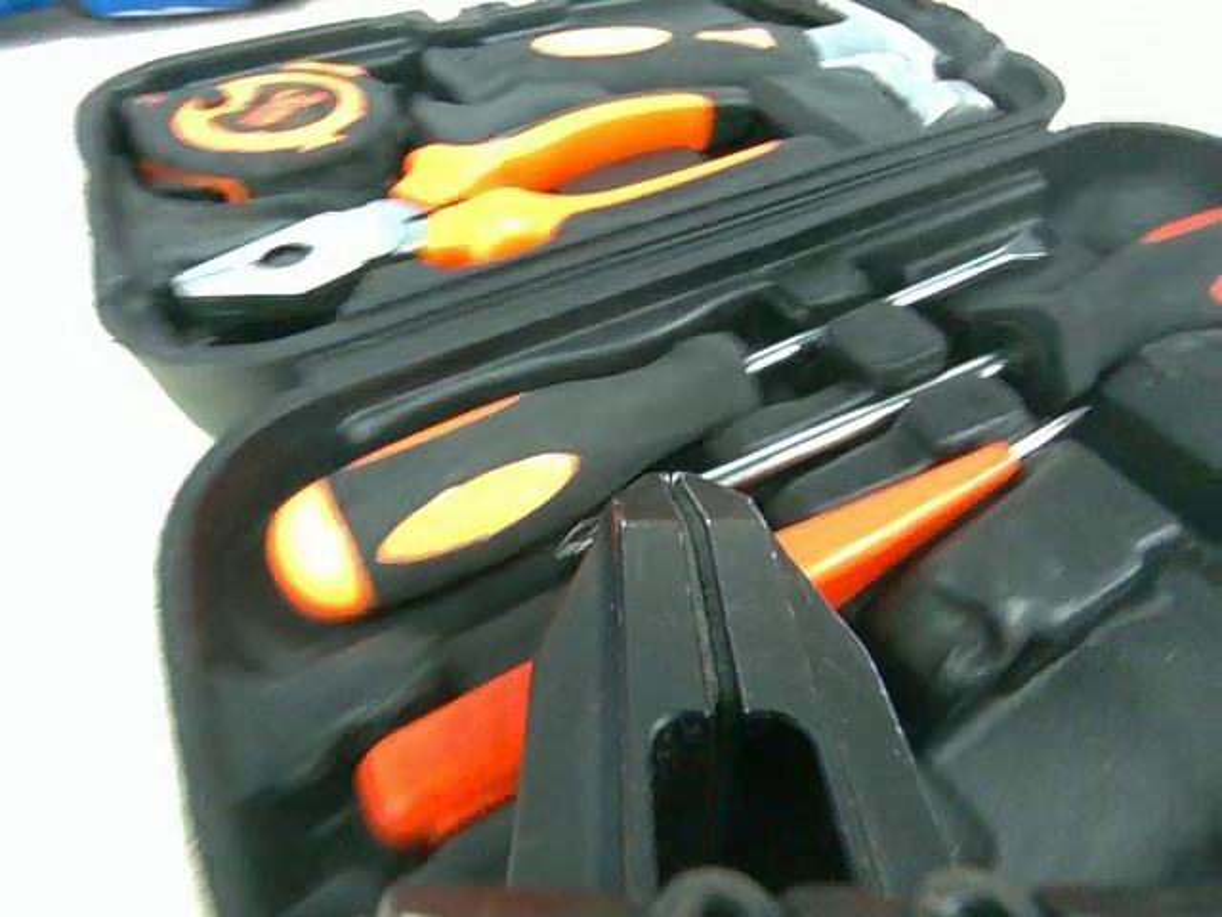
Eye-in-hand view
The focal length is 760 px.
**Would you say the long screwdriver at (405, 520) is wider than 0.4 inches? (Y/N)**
Y

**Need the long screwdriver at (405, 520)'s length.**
The longest visible dimension of the long screwdriver at (405, 520) is 4.1 inches.

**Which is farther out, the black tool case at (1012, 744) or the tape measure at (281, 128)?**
When the black tool case at (1012, 744) and the tape measure at (281, 128) are compared by camera distance, the farther is the tape measure.

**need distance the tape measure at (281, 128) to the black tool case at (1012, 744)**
The black tool case at (1012, 744) lies at a distance from the tape measure at (281, 128) of about 7.5 inches.

